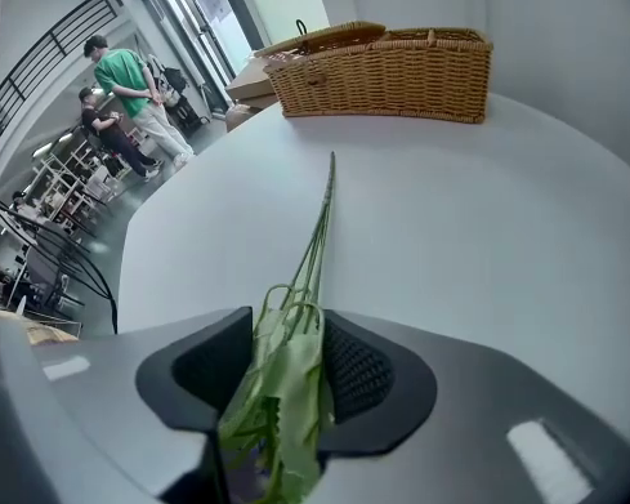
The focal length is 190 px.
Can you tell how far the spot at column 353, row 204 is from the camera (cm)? 16.6 cm.
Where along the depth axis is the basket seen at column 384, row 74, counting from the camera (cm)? 16.2 cm.
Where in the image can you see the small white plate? Small white plate not found.
